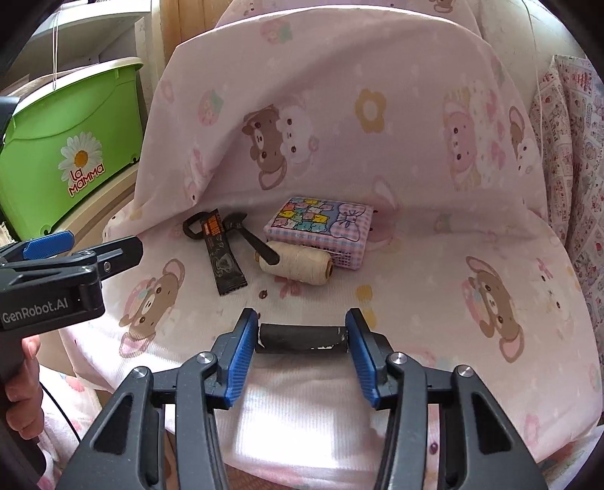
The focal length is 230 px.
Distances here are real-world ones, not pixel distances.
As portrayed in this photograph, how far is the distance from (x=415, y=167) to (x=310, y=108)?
9.6cm

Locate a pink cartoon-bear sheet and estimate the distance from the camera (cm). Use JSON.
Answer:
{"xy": [434, 287], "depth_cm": 14.7}

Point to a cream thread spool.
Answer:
(298, 264)

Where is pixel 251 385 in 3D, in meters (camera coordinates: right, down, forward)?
(-0.027, 0.071, 0.108)

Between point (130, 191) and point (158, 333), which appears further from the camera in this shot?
point (130, 191)

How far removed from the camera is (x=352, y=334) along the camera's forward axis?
0.10 meters

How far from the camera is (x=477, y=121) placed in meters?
0.12

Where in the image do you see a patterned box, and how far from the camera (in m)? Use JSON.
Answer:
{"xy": [321, 229], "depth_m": 0.159}

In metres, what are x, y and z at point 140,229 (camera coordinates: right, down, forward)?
(-0.173, -0.026, 0.206)

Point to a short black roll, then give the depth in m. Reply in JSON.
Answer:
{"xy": [299, 337], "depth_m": 0.116}

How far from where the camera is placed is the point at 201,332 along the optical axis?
0.14 m

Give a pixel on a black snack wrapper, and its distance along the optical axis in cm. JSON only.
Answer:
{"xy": [222, 260], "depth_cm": 17.3}

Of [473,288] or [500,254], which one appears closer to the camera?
[473,288]

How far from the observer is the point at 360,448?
7.9 cm

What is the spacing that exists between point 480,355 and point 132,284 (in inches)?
10.86

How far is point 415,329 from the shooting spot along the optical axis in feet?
0.41

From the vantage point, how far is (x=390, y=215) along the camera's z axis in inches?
7.66

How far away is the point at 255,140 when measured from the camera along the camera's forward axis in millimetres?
189

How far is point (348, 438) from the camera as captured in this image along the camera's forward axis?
0.08 meters

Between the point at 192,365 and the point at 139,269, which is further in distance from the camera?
the point at 139,269

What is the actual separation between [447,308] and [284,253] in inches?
4.71

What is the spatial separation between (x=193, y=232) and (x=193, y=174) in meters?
0.06
